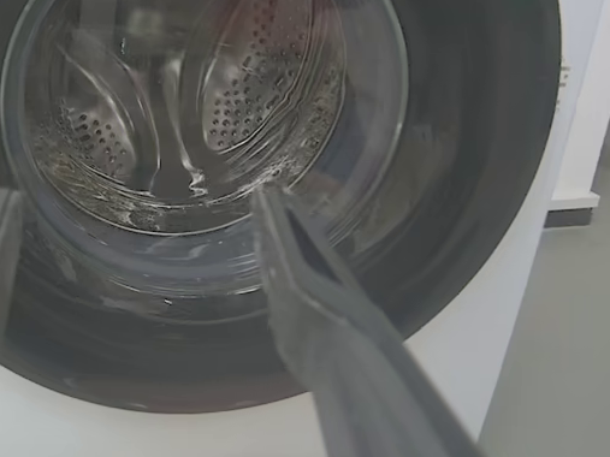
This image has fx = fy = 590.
Need to know the nearer one: the spot at pixel x=132, y=43 or the spot at pixel x=485, y=334. the spot at pixel x=132, y=43
Guess how far the spot at pixel x=100, y=453 is from the lens. Answer in centimetres. 55.4cm
Give a pixel on a door, and its distance along the optical axis in centimetres. x=201, y=76, 46.6cm
